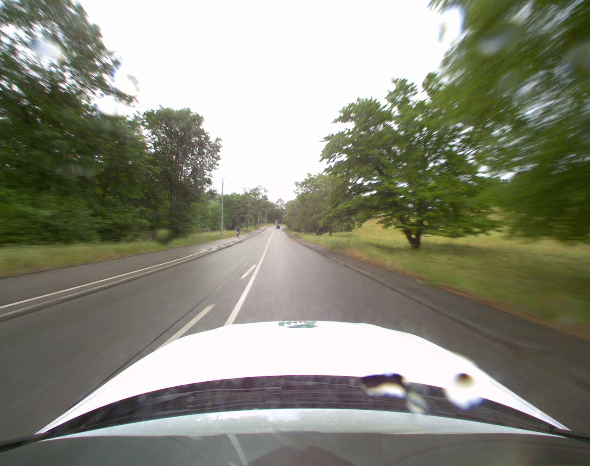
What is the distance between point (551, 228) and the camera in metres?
5.12

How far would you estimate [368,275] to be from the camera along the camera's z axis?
775cm

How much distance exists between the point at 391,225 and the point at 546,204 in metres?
16.4

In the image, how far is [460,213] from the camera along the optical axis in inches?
520

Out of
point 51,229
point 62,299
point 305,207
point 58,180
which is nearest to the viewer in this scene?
point 62,299

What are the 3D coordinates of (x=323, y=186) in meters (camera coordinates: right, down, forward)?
(5.09, -8.28, 42.82)

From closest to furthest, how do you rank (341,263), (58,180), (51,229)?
(341,263), (51,229), (58,180)

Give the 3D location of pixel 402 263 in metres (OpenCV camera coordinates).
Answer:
(3.88, 1.07, 8.57)

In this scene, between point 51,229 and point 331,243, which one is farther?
point 331,243

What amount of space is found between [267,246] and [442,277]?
60.1ft

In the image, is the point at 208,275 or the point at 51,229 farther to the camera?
the point at 51,229

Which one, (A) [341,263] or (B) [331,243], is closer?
(A) [341,263]

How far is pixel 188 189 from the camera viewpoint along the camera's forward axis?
25.3 m

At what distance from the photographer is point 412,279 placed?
718cm

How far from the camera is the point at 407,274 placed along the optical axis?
7.96m

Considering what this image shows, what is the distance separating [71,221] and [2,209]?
2471 mm

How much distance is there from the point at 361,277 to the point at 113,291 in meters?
7.16

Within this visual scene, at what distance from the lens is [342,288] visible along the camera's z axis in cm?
640

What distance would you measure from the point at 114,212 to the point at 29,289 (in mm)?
13169

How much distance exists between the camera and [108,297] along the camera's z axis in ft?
18.6

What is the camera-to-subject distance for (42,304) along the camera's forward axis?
4991mm

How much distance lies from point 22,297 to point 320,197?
130ft

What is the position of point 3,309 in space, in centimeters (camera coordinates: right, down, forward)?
(-562, 145, 456)
